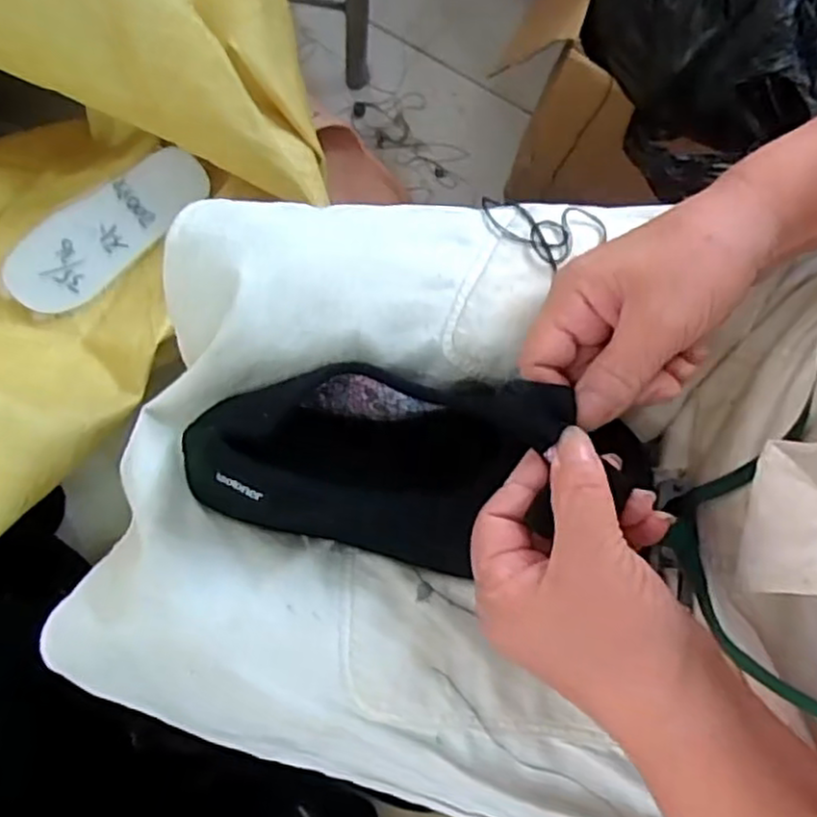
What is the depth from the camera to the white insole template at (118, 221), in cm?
63.0
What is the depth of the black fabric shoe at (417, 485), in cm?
33.2
